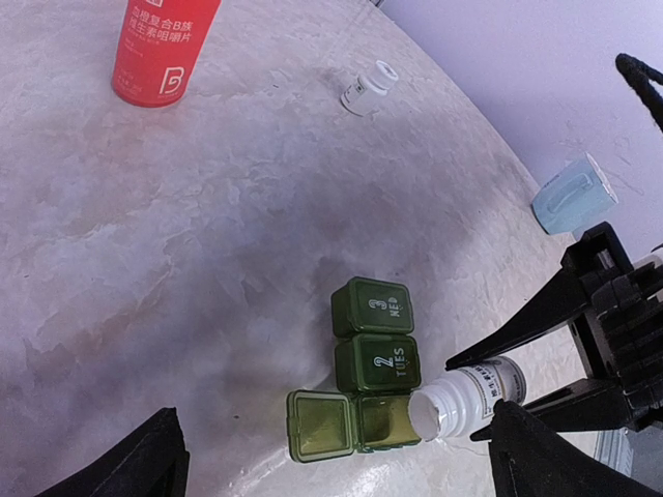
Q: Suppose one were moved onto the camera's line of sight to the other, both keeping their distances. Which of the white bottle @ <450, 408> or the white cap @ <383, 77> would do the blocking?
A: the white bottle
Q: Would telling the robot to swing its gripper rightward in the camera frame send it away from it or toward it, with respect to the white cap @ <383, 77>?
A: toward it
